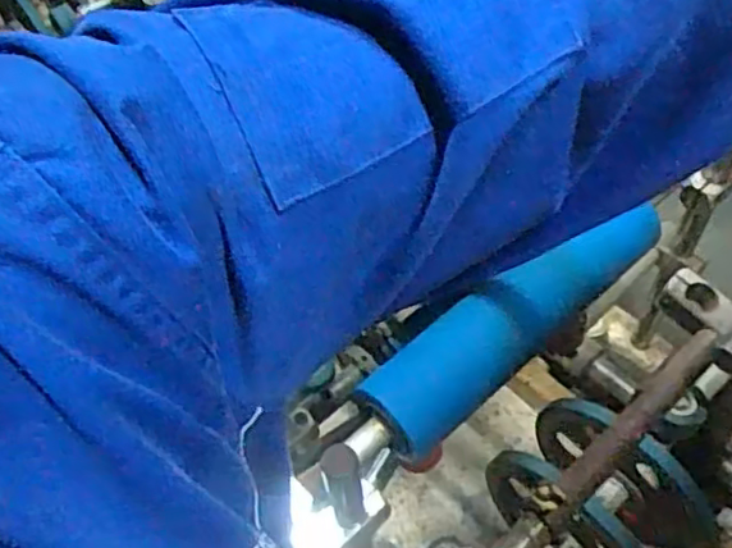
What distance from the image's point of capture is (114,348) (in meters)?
0.23

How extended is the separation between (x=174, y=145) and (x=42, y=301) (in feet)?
0.20

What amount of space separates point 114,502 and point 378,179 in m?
0.14

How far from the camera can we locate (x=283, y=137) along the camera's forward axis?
9.93 inches

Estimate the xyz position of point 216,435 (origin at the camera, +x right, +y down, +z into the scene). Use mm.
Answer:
(-53, 57, 277)

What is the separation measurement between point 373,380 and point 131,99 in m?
0.43

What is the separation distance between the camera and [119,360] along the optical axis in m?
0.23

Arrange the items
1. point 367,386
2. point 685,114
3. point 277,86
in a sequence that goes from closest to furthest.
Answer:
point 277,86 → point 685,114 → point 367,386

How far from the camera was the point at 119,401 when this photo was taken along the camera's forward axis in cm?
23.5

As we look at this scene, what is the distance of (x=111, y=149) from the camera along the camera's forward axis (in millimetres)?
225

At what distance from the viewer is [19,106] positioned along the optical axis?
222mm

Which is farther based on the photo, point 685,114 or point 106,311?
point 685,114

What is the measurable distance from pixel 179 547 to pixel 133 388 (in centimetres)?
6.1

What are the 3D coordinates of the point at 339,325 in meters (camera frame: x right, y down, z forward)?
(-0.011, 0.021, 0.316)

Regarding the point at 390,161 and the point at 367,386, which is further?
the point at 367,386

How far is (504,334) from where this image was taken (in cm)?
66.0

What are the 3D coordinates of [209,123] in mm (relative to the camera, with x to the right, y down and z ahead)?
(-49, -47, 243)

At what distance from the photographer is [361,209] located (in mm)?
275

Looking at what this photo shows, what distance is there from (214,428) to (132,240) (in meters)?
0.08

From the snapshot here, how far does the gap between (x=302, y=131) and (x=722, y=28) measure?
0.500 feet

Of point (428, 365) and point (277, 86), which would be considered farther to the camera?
point (428, 365)

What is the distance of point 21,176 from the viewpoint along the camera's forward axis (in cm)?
21.3

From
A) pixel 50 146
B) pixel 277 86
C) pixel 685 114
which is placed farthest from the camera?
pixel 685 114
